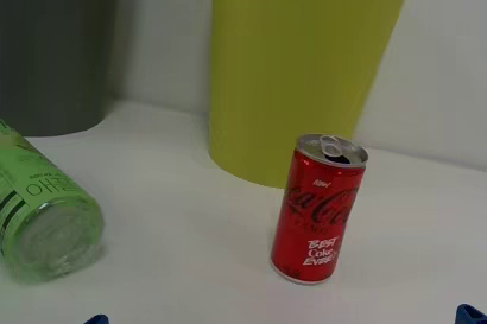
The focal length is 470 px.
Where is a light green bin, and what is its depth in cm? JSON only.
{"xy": [298, 63], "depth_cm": 41.8}
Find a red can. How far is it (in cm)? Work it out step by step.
Position in the image: (316, 209)
Endpoints: (293, 280), (336, 136)
Size in the image = √((336 − 293)² + (280 − 136)²) = 150 px
True size ≈ 11.2 cm
Distance from the camera = focal length × true size ÷ size in the image = 470 × 11.2 ÷ 150 = 35.1 cm
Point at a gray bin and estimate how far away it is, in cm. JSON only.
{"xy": [55, 10], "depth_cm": 42.8}
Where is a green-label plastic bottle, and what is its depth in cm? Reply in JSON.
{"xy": [38, 211], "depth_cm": 27.6}
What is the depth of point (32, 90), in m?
0.454
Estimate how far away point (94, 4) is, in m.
0.454
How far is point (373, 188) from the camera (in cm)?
53.3
